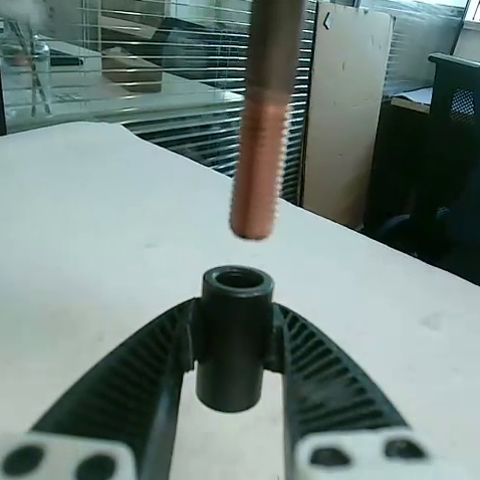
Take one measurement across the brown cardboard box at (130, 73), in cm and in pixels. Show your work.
Physical size ≈ 5.7 cm
Opposite edges: (124, 87), (138, 58)
Size in the image = √((138 - 124)² + (87 - 58)²) = 32 px
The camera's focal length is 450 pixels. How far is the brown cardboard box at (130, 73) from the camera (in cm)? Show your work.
Distance from the camera = focal length × physical size / size in the image = 450 × 5.7 / 32 = 80.2 cm
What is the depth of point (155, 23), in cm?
81.0
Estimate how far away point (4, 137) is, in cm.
60.0
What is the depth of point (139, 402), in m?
0.089
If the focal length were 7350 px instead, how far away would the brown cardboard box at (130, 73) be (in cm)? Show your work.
Distance from the camera = focal length × physical size / size in the image = 7350 × 5.7 / 32 = 1309.2 cm
